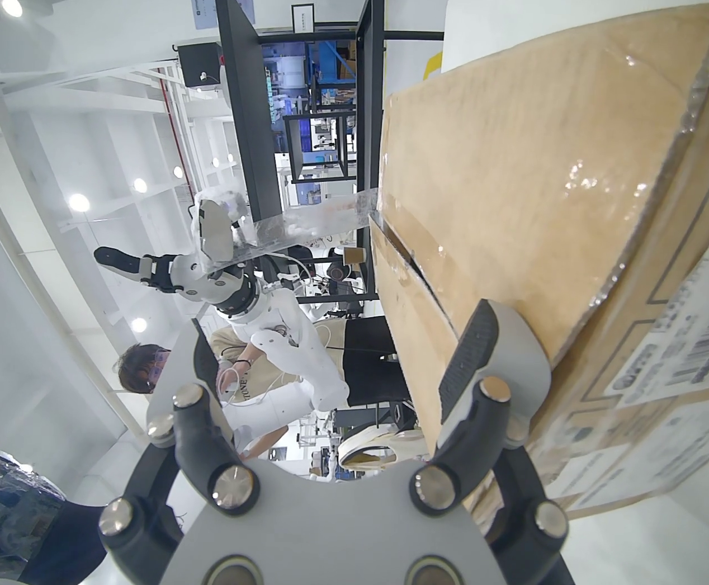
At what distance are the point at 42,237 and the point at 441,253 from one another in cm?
426.9

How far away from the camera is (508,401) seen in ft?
0.238

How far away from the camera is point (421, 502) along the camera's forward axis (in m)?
0.055

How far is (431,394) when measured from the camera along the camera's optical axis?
0.610ft

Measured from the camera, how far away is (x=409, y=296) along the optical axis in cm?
22.2

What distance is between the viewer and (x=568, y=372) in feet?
0.267

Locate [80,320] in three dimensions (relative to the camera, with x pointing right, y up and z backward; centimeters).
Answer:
(-322.4, -33.5, -292.2)

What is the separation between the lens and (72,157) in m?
3.248

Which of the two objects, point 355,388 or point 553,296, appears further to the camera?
point 355,388

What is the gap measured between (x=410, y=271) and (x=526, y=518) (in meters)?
0.164

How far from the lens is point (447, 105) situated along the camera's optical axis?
0.450 feet

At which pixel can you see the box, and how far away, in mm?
[528, 191], 88 mm

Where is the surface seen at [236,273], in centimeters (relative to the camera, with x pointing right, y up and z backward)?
(-14.1, 1.9, -31.0)

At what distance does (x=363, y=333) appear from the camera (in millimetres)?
953

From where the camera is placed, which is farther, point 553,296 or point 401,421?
point 401,421

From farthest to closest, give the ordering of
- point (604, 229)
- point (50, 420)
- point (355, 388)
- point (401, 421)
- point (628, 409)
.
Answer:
point (50, 420), point (401, 421), point (355, 388), point (628, 409), point (604, 229)

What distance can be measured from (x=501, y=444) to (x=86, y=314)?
13.986ft

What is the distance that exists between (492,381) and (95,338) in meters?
4.369
